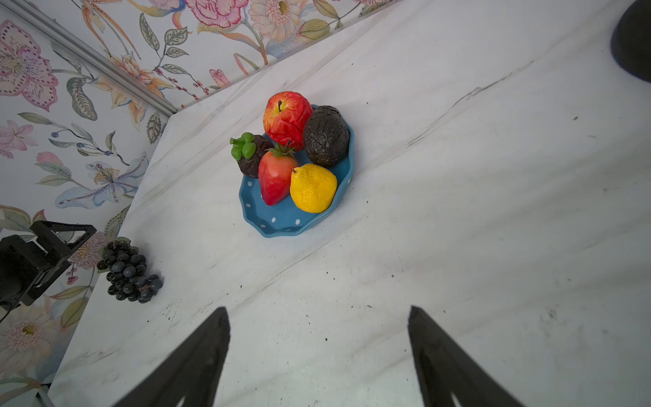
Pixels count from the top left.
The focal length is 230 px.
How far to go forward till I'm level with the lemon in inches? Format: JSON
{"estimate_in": 6.7}
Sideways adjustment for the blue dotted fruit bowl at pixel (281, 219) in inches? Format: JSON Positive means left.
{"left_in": 2.1}
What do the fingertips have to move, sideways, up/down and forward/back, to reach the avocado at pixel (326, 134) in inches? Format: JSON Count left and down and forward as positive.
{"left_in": -0.3, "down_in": -1.1, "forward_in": 7.9}
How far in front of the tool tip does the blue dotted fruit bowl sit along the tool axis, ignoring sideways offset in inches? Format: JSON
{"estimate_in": 8.2}
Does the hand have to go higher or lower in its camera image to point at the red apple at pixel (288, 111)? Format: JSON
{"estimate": "up"}
